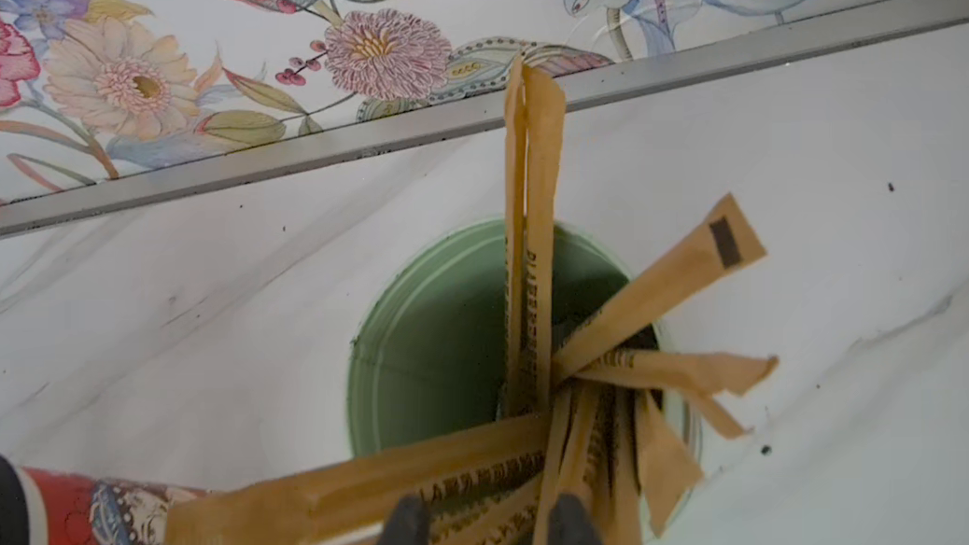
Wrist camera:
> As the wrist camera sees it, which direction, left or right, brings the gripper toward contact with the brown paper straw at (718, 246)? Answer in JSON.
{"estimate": "right"}
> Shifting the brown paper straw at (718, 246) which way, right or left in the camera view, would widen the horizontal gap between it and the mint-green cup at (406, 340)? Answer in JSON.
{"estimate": "right"}
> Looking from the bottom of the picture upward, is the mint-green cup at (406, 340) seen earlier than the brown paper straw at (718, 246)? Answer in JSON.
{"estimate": "yes"}
